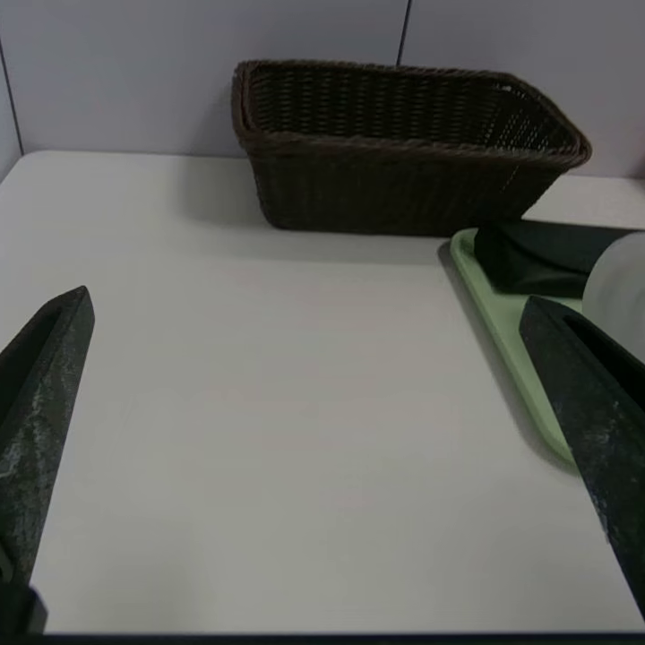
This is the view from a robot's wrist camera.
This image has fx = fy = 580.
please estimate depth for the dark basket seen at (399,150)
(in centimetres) 43.9 centimetres
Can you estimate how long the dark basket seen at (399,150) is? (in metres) 0.271 metres
